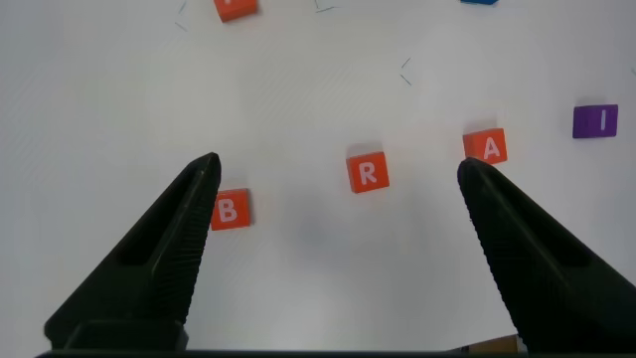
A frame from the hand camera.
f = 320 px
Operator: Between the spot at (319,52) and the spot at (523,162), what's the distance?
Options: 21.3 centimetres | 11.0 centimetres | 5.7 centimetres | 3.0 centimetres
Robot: 21.3 centimetres
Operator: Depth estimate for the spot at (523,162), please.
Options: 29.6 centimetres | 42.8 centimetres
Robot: 29.6 centimetres
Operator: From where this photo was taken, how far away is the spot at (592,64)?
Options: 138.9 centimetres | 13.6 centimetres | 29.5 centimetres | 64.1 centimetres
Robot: 29.5 centimetres
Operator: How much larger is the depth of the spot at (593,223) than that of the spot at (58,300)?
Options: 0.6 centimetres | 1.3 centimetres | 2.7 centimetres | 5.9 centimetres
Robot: 5.9 centimetres
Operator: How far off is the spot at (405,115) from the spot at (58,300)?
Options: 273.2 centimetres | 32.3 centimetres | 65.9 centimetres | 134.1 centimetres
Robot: 32.3 centimetres
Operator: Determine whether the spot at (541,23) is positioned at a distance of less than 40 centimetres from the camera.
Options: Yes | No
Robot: Yes
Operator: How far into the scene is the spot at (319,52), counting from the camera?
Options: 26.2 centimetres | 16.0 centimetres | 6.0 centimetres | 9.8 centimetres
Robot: 26.2 centimetres
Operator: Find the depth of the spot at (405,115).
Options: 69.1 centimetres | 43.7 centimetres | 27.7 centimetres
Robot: 27.7 centimetres
